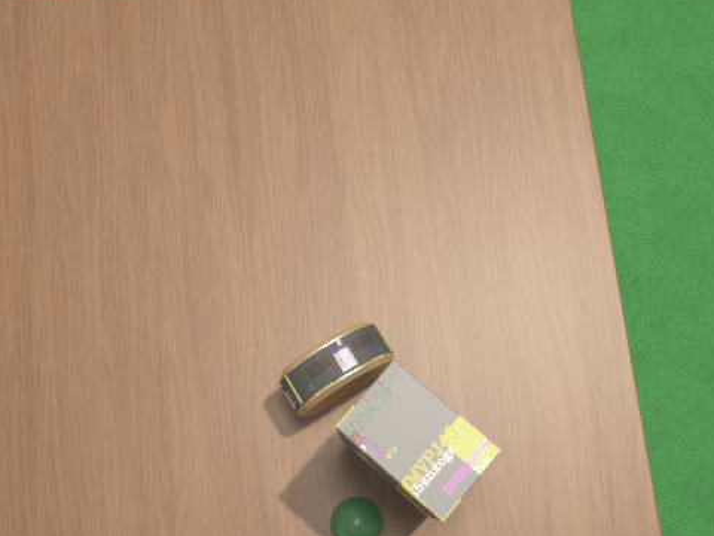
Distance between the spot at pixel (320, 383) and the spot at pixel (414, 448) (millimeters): 111mm
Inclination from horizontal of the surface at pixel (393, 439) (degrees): 0 degrees
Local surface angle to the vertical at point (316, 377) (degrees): 66 degrees
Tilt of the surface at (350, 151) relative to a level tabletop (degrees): 0 degrees
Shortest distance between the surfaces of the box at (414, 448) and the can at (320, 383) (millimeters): 11mm
